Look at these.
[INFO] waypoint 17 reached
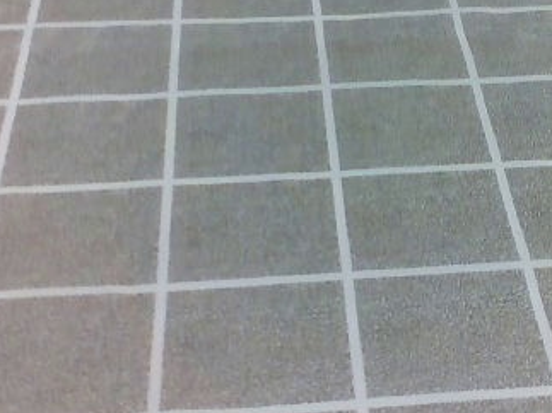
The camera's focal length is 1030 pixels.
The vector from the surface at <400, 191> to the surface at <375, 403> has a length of 7.2 cm.
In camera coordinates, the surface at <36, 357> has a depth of 26.5 cm.
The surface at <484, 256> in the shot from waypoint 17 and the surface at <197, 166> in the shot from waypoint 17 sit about 8.9 cm from each other.
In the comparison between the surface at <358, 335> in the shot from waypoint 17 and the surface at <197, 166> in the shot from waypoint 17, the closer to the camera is the surface at <358, 335> in the shot from waypoint 17.
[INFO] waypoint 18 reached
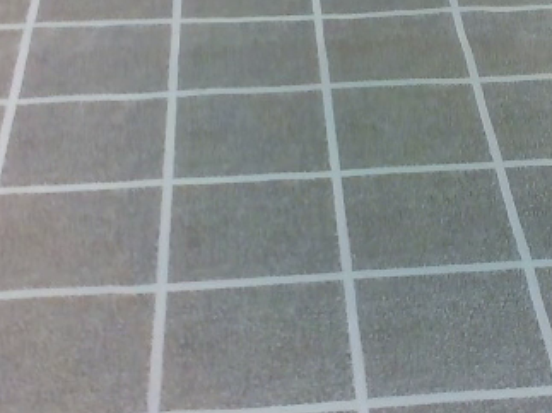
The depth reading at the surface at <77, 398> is 25.5 cm.
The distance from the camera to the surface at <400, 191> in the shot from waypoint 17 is 29.9 cm.
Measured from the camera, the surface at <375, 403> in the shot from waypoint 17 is 25.0 cm away.
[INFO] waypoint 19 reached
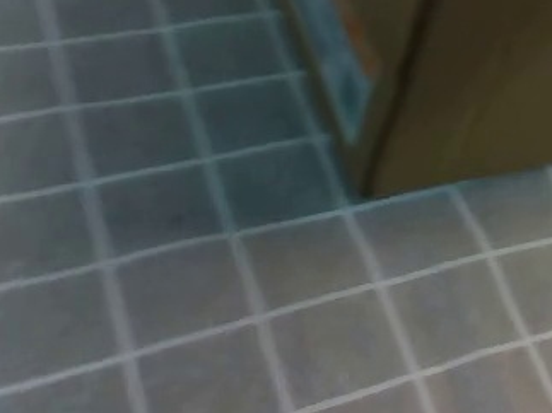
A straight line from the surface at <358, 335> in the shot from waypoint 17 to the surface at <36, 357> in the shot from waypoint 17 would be 7.9 cm long.
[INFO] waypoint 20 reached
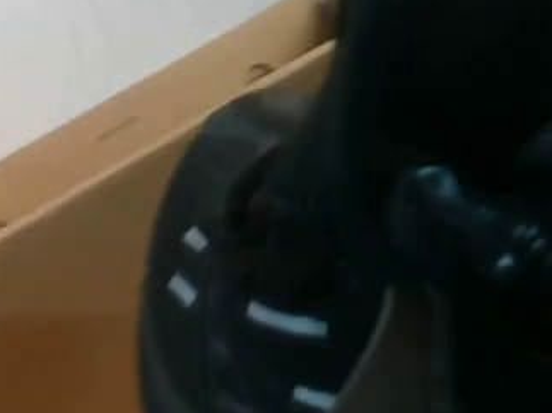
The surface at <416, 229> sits 13.2 cm from the camera.
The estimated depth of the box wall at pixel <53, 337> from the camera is 44.0 cm.
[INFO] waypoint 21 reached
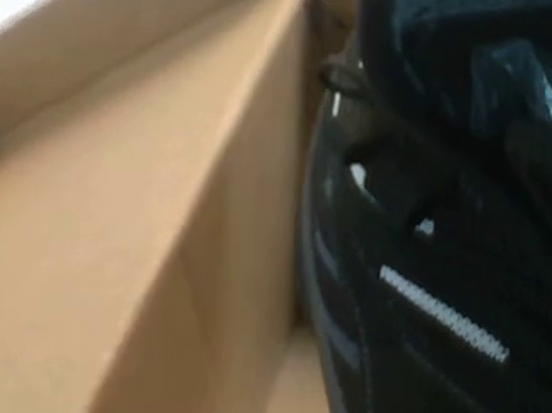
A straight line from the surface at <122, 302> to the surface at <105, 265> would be 2.6 cm long.
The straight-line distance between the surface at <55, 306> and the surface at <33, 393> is 3.3 cm.
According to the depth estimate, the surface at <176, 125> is 34.0 cm from the camera.
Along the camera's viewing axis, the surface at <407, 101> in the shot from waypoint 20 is 12.6 cm out.
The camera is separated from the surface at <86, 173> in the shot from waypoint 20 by 62.4 cm.
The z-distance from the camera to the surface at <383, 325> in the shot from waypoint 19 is 39.7 cm.
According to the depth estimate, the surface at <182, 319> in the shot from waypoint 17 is 27.1 cm from the camera.
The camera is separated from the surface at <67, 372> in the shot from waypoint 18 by 26.1 cm.
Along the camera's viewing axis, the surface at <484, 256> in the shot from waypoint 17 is 28.1 cm out.
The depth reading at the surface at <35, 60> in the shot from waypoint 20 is 60.4 cm.
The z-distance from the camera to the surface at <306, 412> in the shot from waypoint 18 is 24.9 cm.
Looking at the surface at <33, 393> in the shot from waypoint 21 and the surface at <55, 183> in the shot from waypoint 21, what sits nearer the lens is the surface at <33, 393> in the shot from waypoint 21.
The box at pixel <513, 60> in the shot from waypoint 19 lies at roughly 37.5 cm from the camera.
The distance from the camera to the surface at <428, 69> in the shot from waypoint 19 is 36.5 cm.
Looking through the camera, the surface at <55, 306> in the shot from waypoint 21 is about 30.3 cm away.
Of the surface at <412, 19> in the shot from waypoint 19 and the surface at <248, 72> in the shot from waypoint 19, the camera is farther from the surface at <248, 72> in the shot from waypoint 19.
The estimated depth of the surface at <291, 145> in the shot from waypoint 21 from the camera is 38.1 cm.
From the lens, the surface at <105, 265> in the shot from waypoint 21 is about 30.0 cm away.
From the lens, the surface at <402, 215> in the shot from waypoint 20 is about 13.2 cm away.
